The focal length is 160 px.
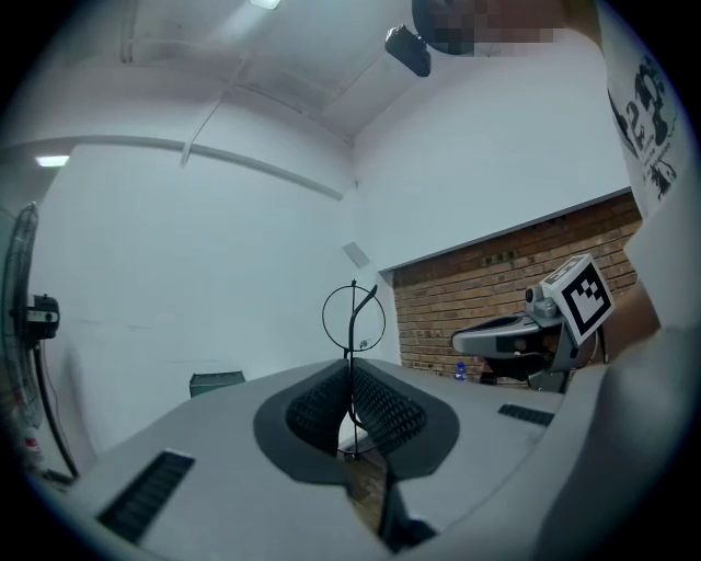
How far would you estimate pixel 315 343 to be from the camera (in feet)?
3.426

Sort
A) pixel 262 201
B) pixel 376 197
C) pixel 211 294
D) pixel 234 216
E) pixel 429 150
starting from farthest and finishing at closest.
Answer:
1. pixel 376 197
2. pixel 429 150
3. pixel 262 201
4. pixel 234 216
5. pixel 211 294

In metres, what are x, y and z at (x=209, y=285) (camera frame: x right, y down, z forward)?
(-0.740, 0.027, 0.718)

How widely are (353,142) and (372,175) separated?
867 mm

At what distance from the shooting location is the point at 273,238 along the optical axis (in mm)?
1013

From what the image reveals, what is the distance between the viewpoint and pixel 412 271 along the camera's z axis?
1351 mm

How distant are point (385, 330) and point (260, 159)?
1.641 meters

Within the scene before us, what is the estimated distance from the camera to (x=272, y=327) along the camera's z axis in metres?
0.893

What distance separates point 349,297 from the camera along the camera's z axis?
1.329 metres

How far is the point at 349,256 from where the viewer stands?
138.3 centimetres

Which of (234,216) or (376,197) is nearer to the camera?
(234,216)

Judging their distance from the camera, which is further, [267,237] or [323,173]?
[323,173]

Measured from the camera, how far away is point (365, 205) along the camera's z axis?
4.990 feet

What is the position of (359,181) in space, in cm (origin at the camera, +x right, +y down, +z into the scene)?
(10.7, -115.5, 176.3)

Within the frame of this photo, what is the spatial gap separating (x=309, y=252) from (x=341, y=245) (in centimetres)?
32.3

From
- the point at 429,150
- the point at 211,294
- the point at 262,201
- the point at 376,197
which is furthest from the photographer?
the point at 376,197

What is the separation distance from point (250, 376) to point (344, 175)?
188.6 centimetres

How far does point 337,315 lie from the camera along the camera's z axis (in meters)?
1.210

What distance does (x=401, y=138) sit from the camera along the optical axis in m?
1.394

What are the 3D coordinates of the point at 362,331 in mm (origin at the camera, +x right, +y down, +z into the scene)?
(94, 425, 1335)

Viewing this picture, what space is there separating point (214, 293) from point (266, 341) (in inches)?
15.34

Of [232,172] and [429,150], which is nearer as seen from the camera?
[232,172]

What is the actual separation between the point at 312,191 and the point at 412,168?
91.3cm
